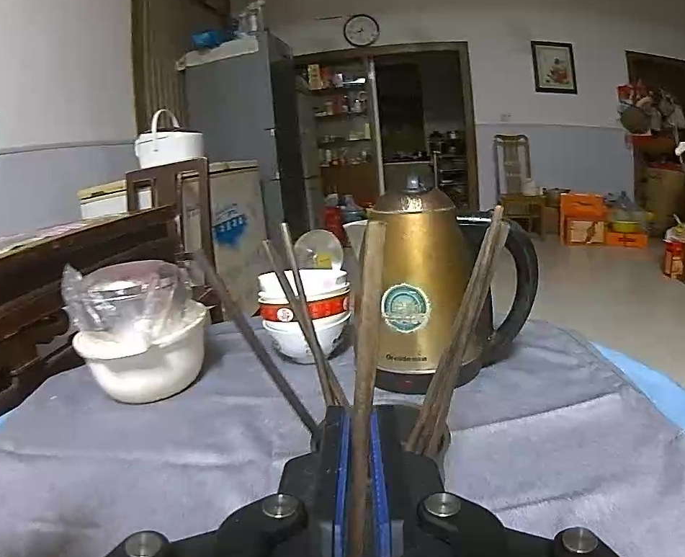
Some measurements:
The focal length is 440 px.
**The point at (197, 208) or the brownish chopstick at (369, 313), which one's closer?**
the brownish chopstick at (369, 313)

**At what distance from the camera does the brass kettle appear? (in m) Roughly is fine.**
approx. 0.4 m

